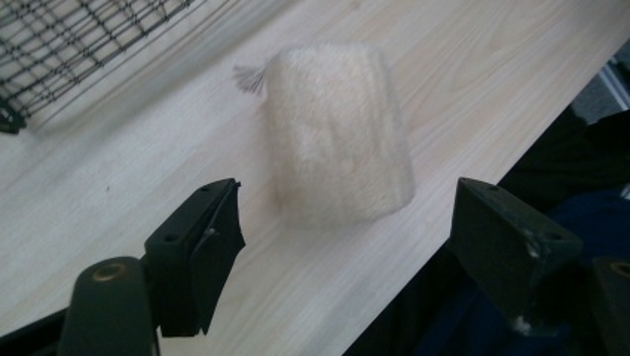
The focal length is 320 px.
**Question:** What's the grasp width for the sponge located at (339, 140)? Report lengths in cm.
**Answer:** 6 cm, roughly.

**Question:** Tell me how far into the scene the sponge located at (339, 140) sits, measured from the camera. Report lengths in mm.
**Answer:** Depth: 131 mm.

